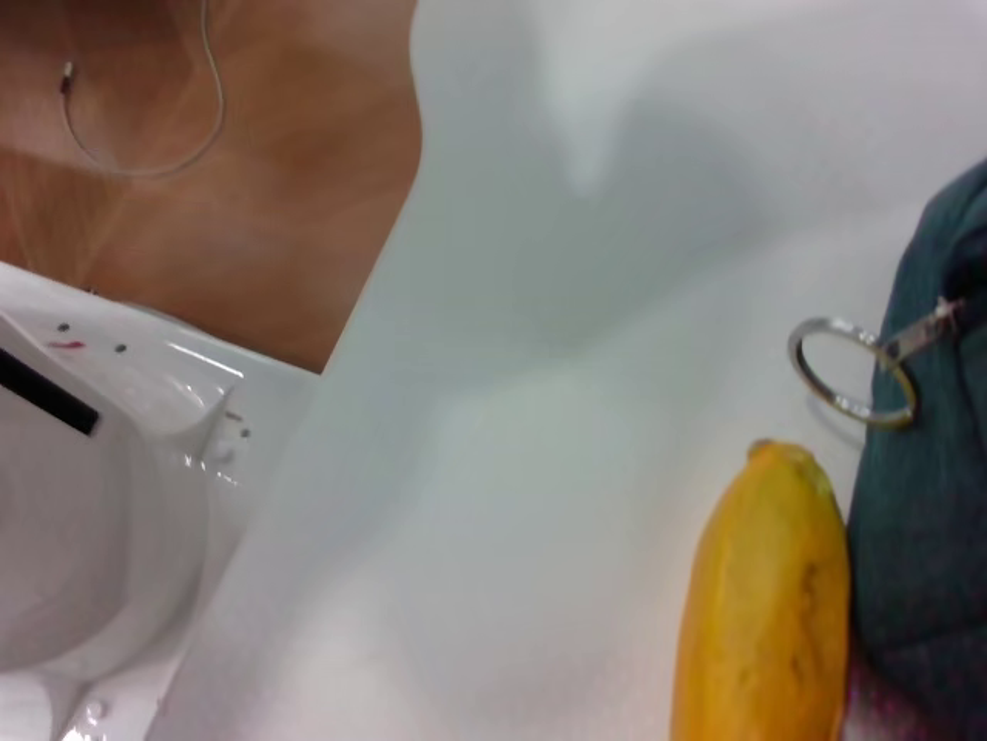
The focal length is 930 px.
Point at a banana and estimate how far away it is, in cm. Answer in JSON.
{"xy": [764, 604], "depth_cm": 22.4}
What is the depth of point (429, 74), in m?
0.303
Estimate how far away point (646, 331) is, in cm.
27.7
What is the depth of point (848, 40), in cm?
30.3
